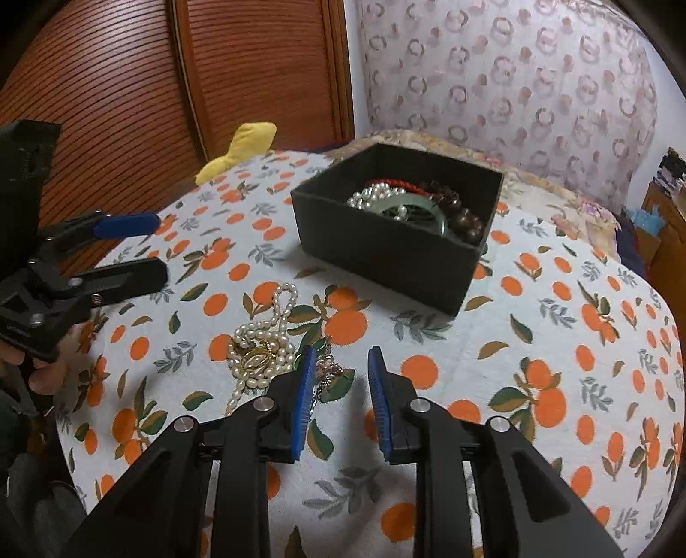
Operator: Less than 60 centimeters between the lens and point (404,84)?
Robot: No.
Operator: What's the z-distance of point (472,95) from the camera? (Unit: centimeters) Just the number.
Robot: 131.2
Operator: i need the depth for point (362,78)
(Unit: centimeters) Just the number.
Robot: 166.3
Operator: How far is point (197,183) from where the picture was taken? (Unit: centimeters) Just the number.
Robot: 47.4
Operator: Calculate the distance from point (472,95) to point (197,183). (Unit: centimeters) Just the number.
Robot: 187.4
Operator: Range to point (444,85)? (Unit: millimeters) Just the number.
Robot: 1373
